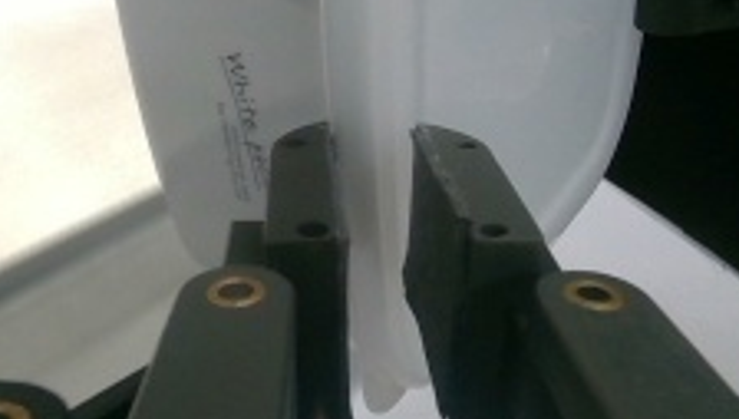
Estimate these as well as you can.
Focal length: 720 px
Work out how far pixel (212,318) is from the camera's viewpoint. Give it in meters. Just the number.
0.069
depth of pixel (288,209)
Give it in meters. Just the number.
0.089
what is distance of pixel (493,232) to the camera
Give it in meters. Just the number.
0.086
